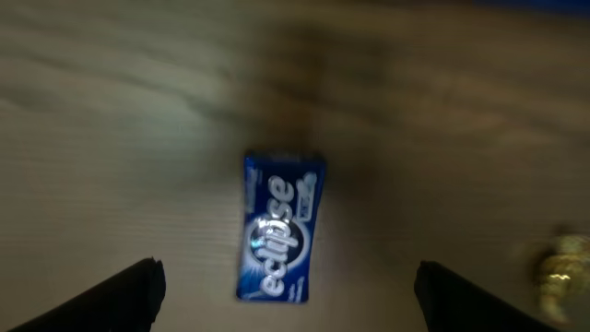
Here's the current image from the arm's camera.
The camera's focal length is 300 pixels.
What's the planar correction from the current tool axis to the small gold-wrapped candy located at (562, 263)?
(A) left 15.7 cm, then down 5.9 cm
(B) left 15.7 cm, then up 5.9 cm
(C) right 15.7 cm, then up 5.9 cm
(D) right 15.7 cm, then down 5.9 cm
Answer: (D) right 15.7 cm, then down 5.9 cm
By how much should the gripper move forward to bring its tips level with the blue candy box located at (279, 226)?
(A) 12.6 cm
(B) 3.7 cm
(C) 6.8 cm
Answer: (B) 3.7 cm
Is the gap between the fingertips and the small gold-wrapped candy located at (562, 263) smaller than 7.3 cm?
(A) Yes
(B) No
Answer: (B) No
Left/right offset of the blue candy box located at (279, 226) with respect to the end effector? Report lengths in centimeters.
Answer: left 0.7 cm
